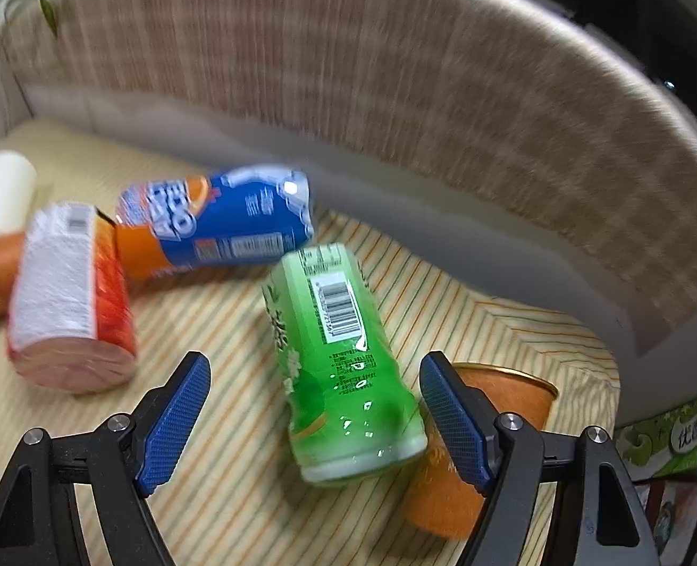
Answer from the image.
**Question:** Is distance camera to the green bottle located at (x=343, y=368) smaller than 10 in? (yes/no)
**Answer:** yes

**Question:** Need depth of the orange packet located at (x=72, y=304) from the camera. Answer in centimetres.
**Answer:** around 11.2 cm

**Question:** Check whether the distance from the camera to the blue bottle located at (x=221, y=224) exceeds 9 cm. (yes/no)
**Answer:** yes

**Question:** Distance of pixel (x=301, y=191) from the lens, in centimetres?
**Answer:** around 18.2 cm

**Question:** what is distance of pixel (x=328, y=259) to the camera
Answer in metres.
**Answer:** around 0.166 m

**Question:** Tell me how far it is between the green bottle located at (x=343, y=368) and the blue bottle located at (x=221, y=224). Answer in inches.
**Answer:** around 4.0 in

